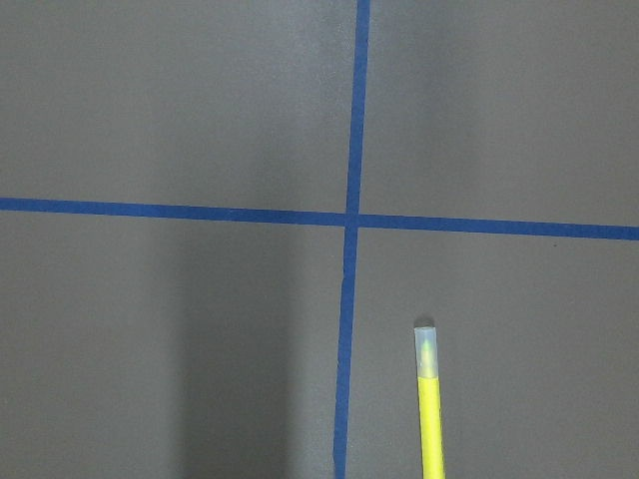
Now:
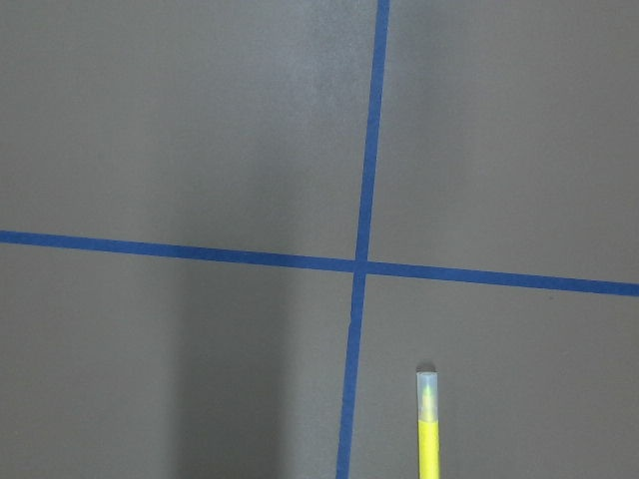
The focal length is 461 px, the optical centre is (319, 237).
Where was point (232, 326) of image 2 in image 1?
[224, 285]
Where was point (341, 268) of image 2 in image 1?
[333, 222]
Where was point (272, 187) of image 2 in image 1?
[260, 143]
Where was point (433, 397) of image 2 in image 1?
[433, 352]
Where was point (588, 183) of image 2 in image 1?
[591, 123]
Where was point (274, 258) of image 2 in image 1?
[264, 215]
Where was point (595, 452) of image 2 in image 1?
[608, 407]
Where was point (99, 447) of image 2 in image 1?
[98, 409]
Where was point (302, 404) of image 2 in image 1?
[297, 362]
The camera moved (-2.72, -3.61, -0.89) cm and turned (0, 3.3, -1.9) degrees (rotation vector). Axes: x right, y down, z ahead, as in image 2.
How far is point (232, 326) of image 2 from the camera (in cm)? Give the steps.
Same point in image 1: (224, 285)
Lens distortion: small
Corrected for the turn = (224, 285) rotated by (0, -3.3, 1.9) degrees = (194, 282)
Shift in y = 282 - 326 = -44 px
Pixels from centre = 282 - 237 = 45 px
Depth = (focal length × move down - pixels from centre × move ahead) / shift = (461 × (-3.61) - 45 × (-0.89)) / (-44) = (-1664.21 - (-40.05)) / (-44) = -1624.16 / (-44) = 36.9 cm
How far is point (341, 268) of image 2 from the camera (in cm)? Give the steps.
Same point in image 1: (333, 222)
Lens distortion: small
Corrected for the turn = (333, 222) rotated by (0, -3.3, 1.9) degrees = (307, 222)
Shift in y = 222 - 268 = -46 px
Pixels from centre = 222 - 237 = -15 px
Depth = (focal length × move down - pixels from centre × move ahead) / shift = (461 × (-3.61) - (-15) × (-0.89)) / (-46) = (-1664.21 - 13.35) / (-46) = -1677.56 / (-46) = 36.5 cm
